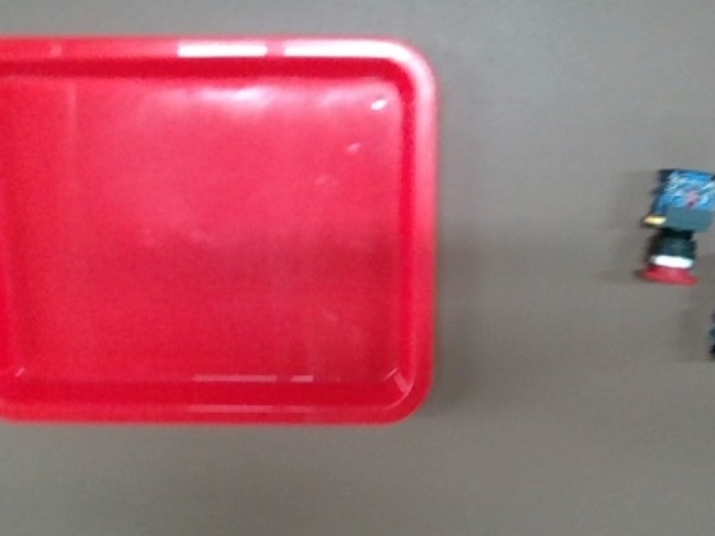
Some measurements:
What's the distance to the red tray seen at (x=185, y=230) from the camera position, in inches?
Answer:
20.5 in.
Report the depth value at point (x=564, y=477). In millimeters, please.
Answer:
551 mm.
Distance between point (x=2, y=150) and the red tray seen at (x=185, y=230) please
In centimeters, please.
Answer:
13.8 cm.
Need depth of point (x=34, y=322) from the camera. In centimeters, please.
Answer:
53.8 cm.
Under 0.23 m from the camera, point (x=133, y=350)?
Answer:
No.
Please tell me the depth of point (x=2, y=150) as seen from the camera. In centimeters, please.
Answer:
51.5 cm.
